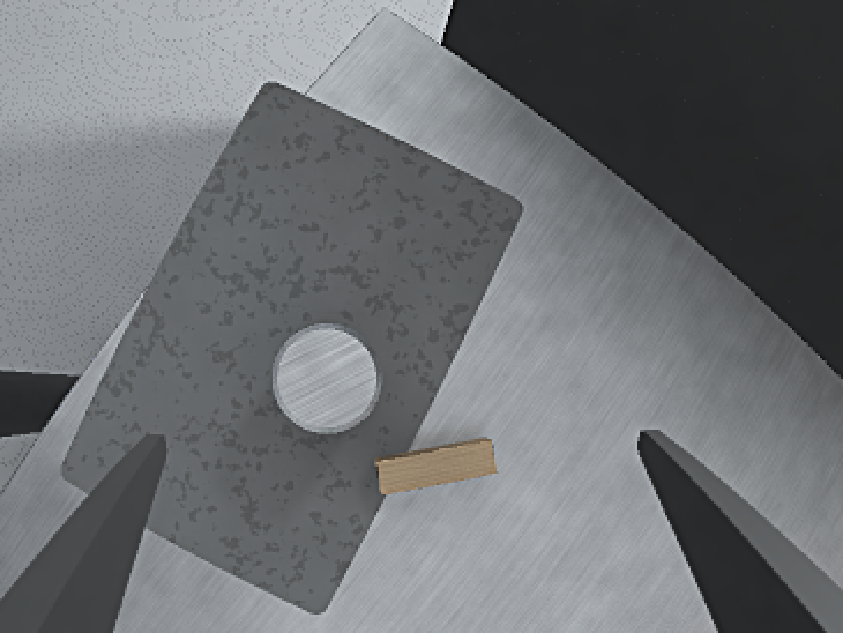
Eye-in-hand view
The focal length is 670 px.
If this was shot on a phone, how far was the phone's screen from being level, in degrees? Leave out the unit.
9
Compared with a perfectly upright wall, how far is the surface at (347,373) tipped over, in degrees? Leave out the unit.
90
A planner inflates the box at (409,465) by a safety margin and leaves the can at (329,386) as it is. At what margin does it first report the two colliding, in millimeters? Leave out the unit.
37
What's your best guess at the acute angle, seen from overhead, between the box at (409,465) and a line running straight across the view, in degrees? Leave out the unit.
10
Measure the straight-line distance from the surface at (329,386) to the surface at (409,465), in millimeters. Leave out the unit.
120
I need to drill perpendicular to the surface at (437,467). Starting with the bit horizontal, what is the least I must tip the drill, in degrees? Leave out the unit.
90
